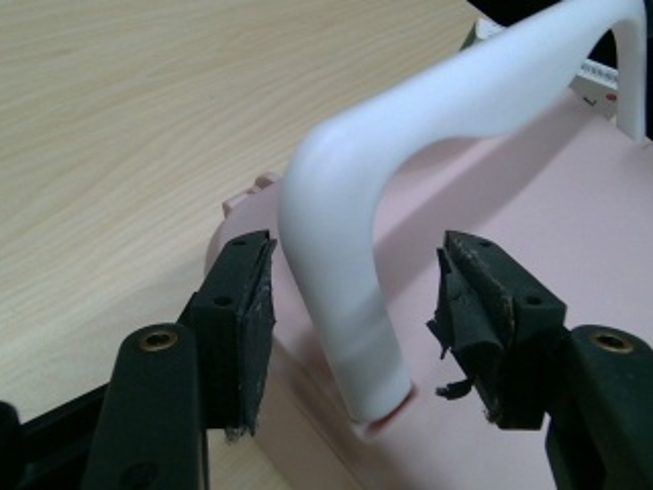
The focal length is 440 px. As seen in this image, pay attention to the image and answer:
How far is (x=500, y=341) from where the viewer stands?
0.07m

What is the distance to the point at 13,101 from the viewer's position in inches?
12.75

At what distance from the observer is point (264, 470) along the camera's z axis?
0.786 ft

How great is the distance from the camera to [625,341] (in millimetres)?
68

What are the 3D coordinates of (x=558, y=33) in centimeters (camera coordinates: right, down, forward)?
(6.2, -5.7, 11.9)

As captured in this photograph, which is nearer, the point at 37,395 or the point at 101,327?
the point at 37,395

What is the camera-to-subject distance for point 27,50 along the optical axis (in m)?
0.35

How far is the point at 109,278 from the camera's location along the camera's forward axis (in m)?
0.27

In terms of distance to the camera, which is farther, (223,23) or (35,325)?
(223,23)

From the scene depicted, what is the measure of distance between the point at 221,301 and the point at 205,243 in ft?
0.78

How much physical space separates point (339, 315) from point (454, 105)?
4.8cm

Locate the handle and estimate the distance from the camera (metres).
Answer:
(352, 307), 0.088 metres

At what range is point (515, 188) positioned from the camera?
0.19 metres

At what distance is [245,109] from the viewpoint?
37.7 centimetres

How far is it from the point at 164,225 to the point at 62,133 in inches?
4.28

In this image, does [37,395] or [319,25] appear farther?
[319,25]

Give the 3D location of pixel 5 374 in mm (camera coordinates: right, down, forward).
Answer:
(-172, 69, 232)

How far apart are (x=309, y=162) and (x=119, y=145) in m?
0.30
